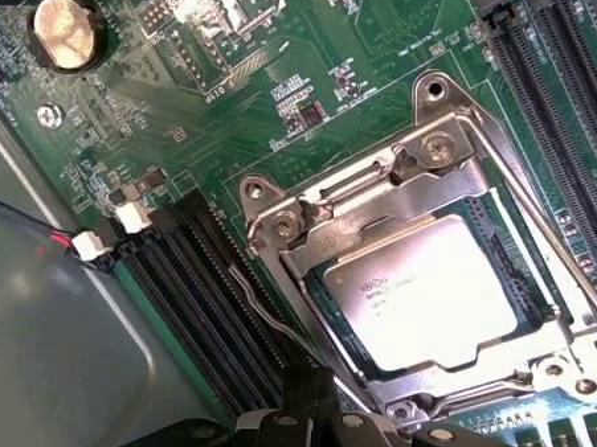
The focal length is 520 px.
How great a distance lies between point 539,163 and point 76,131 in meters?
0.134

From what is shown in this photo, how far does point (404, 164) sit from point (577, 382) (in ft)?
0.269

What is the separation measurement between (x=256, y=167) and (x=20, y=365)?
86 mm

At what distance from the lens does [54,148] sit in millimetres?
167

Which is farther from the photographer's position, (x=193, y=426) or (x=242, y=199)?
(x=242, y=199)

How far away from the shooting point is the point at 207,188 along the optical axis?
6.25 inches

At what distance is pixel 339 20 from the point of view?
13.2cm

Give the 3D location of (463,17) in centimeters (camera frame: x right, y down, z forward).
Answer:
(3.9, -4.8, 12.6)

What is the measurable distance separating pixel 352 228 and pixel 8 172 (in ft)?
0.365

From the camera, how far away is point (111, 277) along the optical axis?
0.177m

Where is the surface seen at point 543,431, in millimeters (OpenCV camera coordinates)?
(75, 64, 161)

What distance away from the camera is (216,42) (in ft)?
0.465

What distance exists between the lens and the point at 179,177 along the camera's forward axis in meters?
0.160

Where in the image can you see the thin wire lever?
(264, 310)

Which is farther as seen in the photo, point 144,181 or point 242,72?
point 144,181

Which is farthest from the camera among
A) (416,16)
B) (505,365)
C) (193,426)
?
(505,365)

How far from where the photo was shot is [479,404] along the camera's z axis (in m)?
0.156

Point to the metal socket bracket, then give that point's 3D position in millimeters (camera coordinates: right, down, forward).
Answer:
(429,169), at (33, -14, 136)

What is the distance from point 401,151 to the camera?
0.445ft
